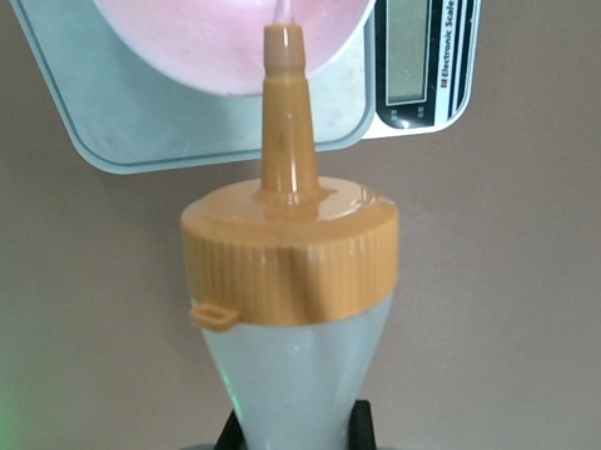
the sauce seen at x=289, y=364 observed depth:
10.6 centimetres
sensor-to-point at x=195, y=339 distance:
37.7 centimetres
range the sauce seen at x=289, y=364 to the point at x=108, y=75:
17.3 centimetres
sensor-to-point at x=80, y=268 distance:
33.1 centimetres
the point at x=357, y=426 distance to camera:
13.4 centimetres
